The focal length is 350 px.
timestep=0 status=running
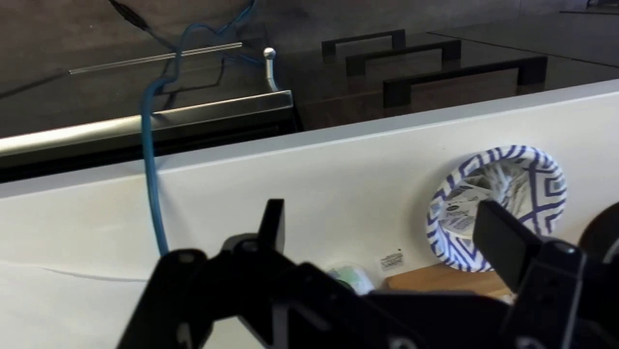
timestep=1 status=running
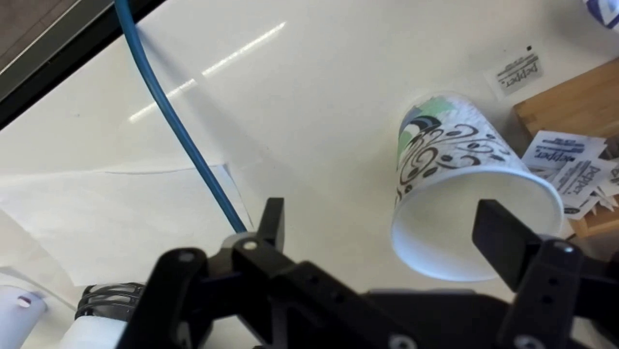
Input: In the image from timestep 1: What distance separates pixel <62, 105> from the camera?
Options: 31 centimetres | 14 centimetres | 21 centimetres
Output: 31 centimetres
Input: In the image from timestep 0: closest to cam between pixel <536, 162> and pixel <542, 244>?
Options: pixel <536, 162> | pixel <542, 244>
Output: pixel <542, 244>
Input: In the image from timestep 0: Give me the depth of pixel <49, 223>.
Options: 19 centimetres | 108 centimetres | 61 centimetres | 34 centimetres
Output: 34 centimetres
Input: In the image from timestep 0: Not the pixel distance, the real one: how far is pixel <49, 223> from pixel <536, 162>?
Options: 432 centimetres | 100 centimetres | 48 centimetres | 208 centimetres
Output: 48 centimetres
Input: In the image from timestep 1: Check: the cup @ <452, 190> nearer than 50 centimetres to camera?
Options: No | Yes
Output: Yes
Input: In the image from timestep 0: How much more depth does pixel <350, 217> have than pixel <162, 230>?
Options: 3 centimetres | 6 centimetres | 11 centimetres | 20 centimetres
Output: 6 centimetres
